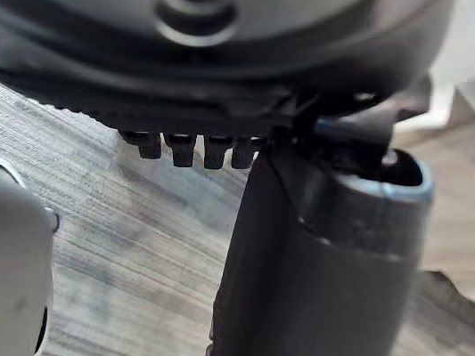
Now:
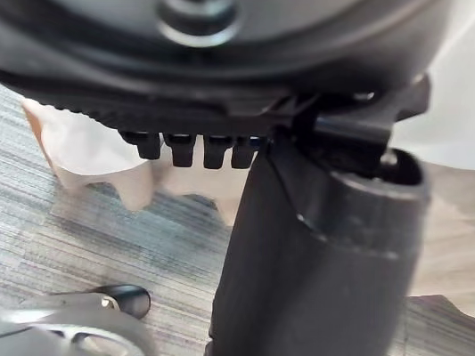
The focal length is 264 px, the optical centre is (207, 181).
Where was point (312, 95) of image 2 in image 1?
on the gripper
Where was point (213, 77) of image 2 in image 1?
on the gripper
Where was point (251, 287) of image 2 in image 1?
on the gripper
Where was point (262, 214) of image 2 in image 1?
on the gripper
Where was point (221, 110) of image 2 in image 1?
on the gripper
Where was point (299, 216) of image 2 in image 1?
on the gripper
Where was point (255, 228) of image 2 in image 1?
on the gripper
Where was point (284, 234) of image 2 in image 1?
on the gripper
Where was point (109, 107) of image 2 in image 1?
on the gripper
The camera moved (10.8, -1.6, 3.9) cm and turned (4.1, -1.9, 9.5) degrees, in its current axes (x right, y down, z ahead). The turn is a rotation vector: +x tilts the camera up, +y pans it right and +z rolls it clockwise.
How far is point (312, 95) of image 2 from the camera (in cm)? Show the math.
Match in image 1: it moves with the camera, so can't triangulate
Depth by eye ≈ 5.8 cm
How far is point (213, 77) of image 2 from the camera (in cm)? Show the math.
Match in image 1: it moves with the camera, so can't triangulate
Depth by eye ≈ 5.5 cm
